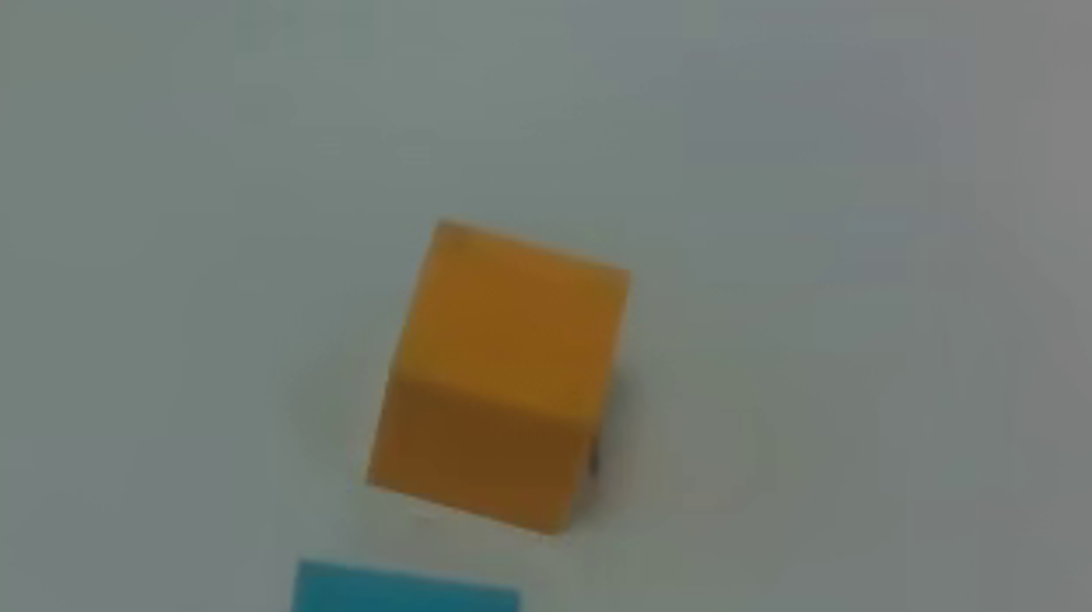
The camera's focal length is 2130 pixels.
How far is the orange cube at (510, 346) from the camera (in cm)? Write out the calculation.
True size ≈ 5.3 cm
Endpoints: (465, 507), (537, 251)
Size in the image = sqrt((537 - 465)^2 + (507 - 251)^2) = 266 px
Distance = focal length * true size / size in the image = 2130 * 5.3 / 266 = 42.4 cm
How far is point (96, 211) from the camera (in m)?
0.467
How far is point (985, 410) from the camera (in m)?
0.454
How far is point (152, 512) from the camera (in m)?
0.421
